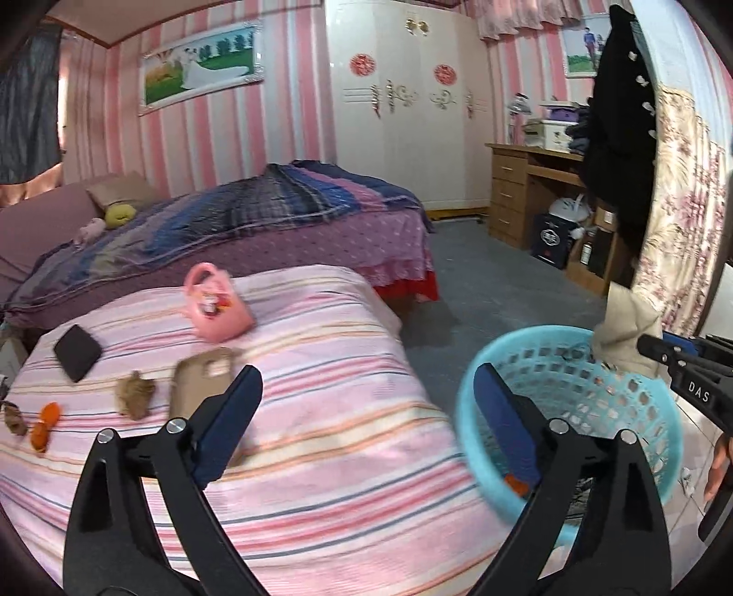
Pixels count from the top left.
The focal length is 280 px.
| the striped bed near (321, 413) to the point at (269, 478) straight line | 0.07 meters |
| the point at (456, 113) to the point at (487, 154) straight line | 0.50 meters |
| the point at (223, 70) to the point at (473, 154) straight line | 2.53 meters |
